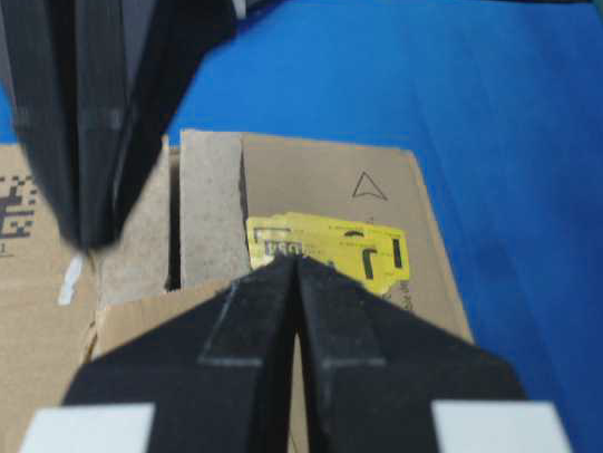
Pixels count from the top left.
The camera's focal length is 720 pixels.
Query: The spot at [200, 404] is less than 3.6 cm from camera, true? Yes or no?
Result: No.
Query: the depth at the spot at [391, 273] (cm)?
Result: The depth is 26.9 cm.
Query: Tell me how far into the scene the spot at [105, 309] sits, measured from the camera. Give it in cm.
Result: Maybe 23.2 cm.
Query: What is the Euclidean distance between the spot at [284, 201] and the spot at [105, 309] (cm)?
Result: They're about 8.2 cm apart.
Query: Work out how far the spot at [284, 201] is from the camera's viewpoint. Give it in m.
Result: Looks like 0.279 m.
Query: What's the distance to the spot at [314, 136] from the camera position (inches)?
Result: That's 18.4 in.
